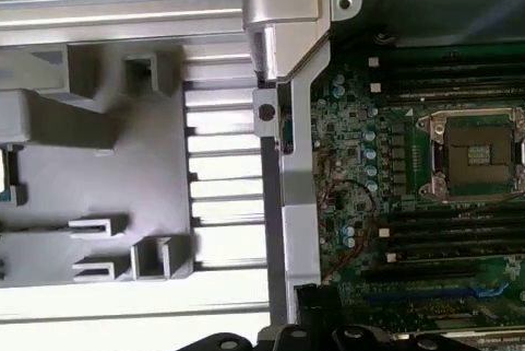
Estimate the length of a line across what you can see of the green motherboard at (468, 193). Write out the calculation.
Physical size ≈ 22.4 cm
Edge pixels: (468, 46), (468, 332)
Size in pixels = 332 - 46 = 286 px
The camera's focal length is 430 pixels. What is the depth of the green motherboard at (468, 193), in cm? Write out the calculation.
Depth = focal length * physical size / size in pixels = 430 * 22.4 / 286 = 33.7 cm
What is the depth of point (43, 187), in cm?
37.0
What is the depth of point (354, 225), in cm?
35.9
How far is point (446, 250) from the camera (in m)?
0.354
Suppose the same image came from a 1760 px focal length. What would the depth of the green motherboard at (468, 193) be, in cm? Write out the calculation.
Depth = focal length * physical size / size in pixels = 1760 * 22.4 / 286 = 137.8 cm
